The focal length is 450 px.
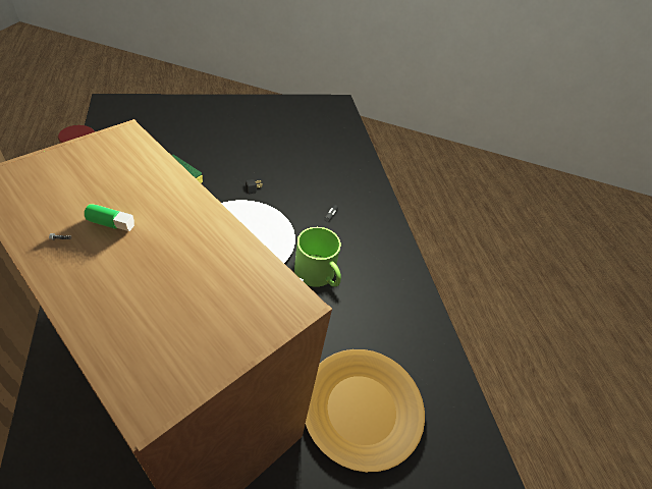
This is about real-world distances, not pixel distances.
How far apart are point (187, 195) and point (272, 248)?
45.8 cm

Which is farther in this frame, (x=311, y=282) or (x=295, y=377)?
(x=311, y=282)

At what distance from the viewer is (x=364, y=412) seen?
77.1 centimetres

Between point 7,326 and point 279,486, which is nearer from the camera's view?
point 279,486

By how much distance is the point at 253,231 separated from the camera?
101.7 cm

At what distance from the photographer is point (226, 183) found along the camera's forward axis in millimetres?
1119

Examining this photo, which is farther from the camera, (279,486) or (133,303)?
(279,486)

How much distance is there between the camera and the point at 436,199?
2638 millimetres

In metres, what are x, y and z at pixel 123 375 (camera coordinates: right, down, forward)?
(-0.174, 0.112, 0.385)

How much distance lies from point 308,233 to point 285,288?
473 millimetres

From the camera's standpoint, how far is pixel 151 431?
0.358 metres

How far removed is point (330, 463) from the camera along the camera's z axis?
0.713 metres

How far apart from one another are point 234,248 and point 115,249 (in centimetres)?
12.3

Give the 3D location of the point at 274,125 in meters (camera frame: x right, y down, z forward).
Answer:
(-0.150, -0.347, 1.310)

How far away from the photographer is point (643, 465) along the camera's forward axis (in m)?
1.730

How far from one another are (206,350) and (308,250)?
57.8 centimetres

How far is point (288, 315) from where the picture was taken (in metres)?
0.445
